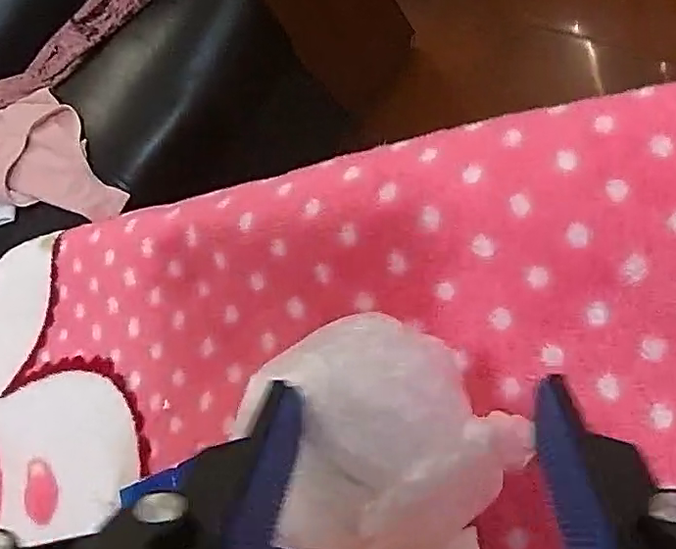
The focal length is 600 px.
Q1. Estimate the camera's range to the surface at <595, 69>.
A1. Maybe 73.3 centimeters.

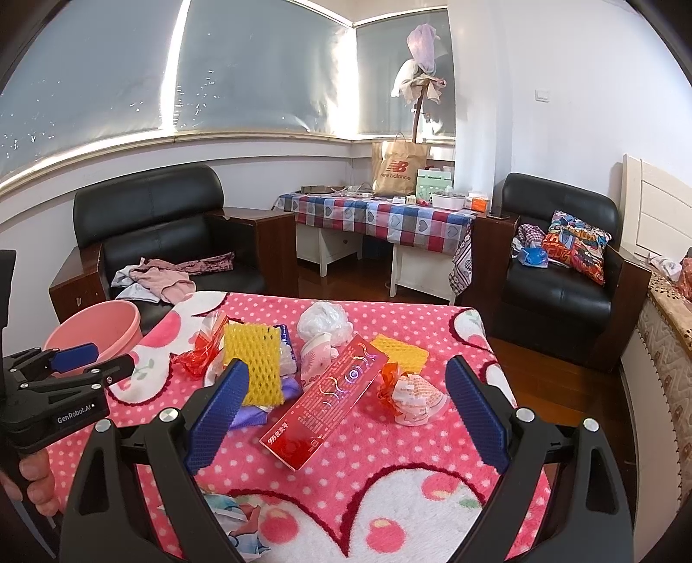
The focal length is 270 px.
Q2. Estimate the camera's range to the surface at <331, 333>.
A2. Maybe 31.9 centimeters.

